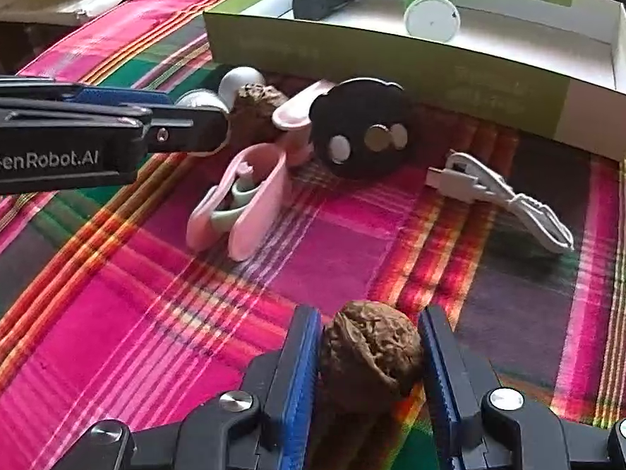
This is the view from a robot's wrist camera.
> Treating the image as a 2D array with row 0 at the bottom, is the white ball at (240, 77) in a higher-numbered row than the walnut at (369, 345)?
yes
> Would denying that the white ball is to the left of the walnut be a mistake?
yes
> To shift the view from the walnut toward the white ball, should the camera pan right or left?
left
